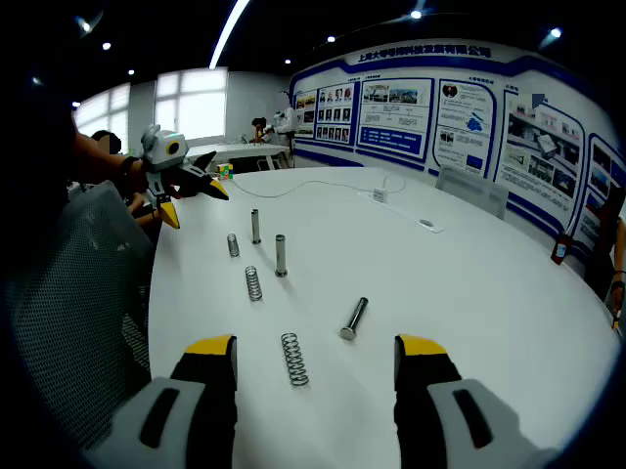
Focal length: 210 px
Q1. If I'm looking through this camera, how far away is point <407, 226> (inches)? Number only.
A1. 18.0

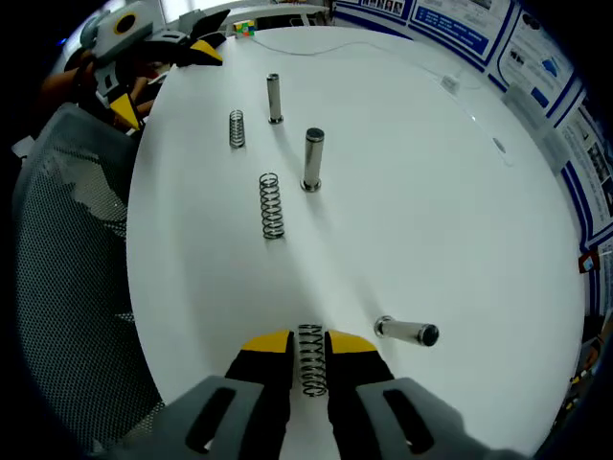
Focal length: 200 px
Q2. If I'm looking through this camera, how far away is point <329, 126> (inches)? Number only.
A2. 7.5

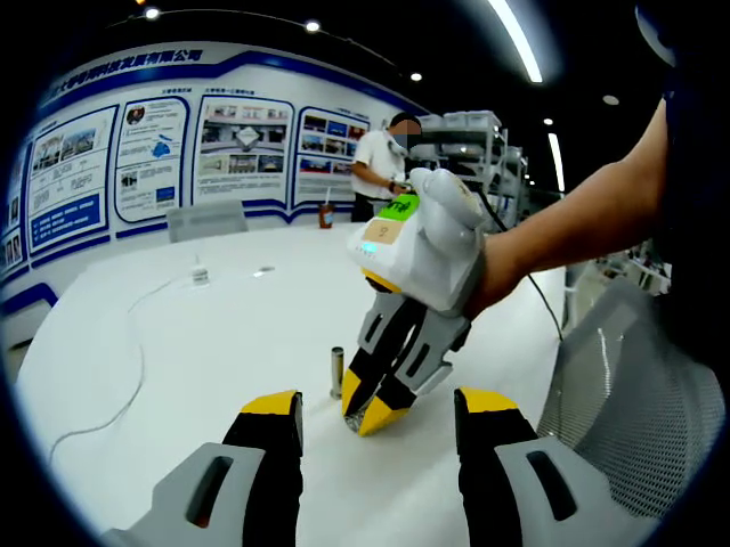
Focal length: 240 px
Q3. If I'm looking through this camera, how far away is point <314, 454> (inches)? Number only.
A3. 6.2

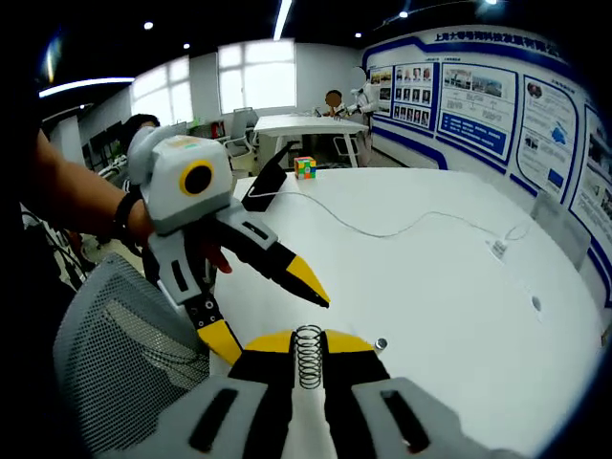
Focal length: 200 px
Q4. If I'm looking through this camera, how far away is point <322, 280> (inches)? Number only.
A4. 11.7

